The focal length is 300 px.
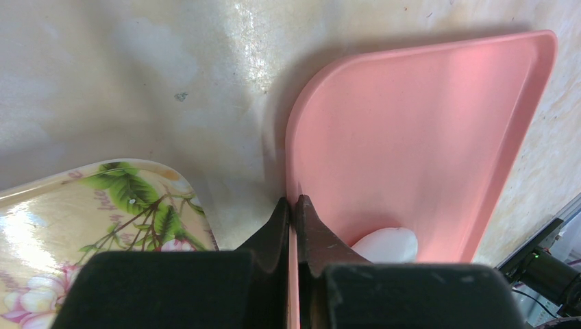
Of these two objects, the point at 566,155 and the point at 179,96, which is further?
the point at 566,155

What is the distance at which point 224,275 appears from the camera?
3.3 cm

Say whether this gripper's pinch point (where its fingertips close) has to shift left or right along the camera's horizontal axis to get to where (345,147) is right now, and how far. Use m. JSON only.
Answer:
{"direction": "right", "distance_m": 0.026}

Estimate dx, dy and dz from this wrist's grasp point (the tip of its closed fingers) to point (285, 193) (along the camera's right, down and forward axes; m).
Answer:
(-0.005, -0.005, 0.001)

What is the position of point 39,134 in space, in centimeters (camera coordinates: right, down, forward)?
(-7.6, -0.9, 8.7)

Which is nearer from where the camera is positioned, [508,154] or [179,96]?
[179,96]

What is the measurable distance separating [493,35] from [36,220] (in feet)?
0.812

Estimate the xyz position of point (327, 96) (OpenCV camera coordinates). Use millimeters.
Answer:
(15, -31, 134)

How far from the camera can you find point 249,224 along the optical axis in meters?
0.147

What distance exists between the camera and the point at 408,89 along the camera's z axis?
0.529 ft

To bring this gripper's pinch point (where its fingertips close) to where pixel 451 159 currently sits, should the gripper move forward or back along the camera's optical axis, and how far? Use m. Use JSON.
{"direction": "forward", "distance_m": 0.073}

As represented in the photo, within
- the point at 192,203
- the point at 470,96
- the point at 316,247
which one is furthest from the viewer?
the point at 470,96

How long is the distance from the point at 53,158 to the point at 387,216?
18.7cm

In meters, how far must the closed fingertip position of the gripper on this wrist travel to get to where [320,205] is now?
0.021

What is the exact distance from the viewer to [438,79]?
0.171 metres

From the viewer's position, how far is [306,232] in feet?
0.314

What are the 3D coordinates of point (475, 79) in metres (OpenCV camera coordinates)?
(0.118, -0.056, 0.192)

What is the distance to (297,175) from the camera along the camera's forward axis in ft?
0.471

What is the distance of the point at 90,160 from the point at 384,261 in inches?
7.05

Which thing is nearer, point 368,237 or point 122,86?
point 122,86

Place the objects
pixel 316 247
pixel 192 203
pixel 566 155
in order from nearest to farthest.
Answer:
pixel 316 247, pixel 192 203, pixel 566 155

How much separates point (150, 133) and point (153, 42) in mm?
30

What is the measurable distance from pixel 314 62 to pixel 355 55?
0.020 metres

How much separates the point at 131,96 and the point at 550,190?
52.6cm

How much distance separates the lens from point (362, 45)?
134 millimetres

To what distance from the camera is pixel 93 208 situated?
0.333 ft

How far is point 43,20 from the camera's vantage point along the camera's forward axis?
77 mm
